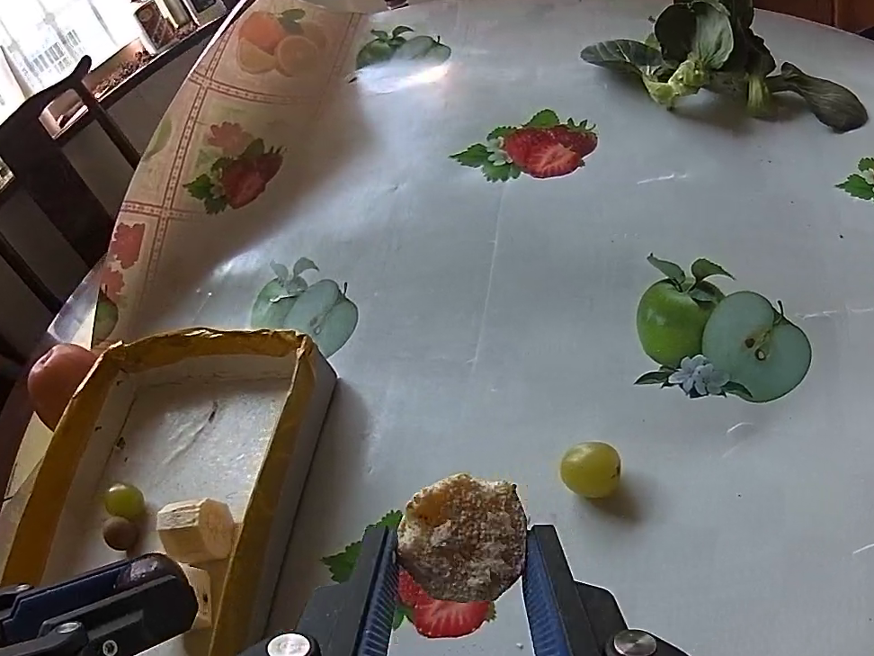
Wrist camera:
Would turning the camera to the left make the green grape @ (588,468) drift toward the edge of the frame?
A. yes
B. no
A
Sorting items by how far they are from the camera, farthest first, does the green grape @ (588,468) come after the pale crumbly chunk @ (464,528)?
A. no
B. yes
A
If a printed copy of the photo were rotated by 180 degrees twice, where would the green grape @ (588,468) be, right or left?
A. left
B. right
B
